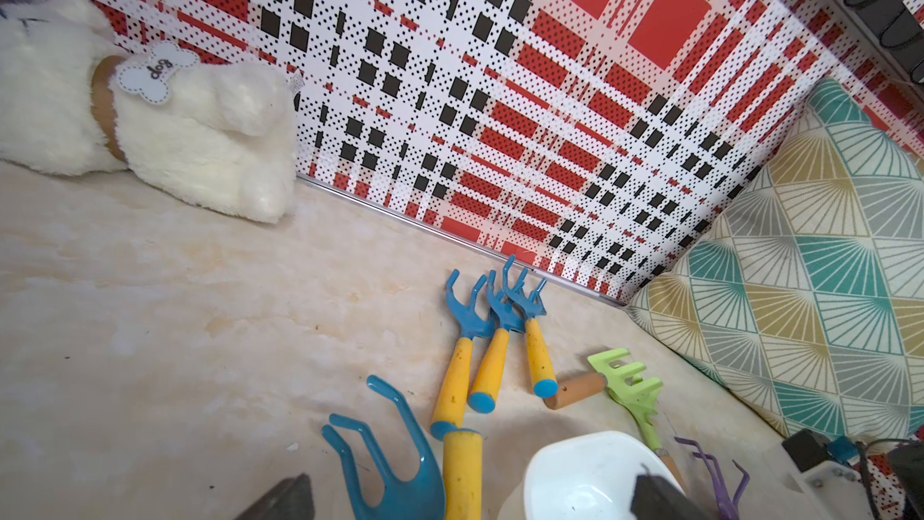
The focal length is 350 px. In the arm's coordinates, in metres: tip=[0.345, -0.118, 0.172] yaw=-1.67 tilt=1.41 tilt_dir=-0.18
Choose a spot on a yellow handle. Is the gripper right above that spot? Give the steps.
Yellow handle: pixel (449, 410)
Going straight down, the gripper lands: below the picture
Gap right in the picture ~ 0.049 m
Gap up in the picture ~ 0.130 m
Picture right, in the arm's axes = (cos(yaw), sin(yaw)) = (cos(-1.67), sin(-1.67)) = (-0.099, -0.995)
Picture up, in the arm's axes = (-sin(yaw), cos(yaw)) = (0.995, -0.099)
Move = gap right * picture right + gap up * picture up = 0.049 * (-0.099, -0.995) + 0.130 * (0.995, -0.099) = (0.124, -0.062) m
New position = tip + move = (0.345, -0.118) + (0.124, -0.062) = (0.469, -0.180) m
Length of the move = sqrt(0.124**2 + (-0.062)**2) = 0.139 m
Lined up (within 0.02 m)? 0.139 >= 0.02, so no
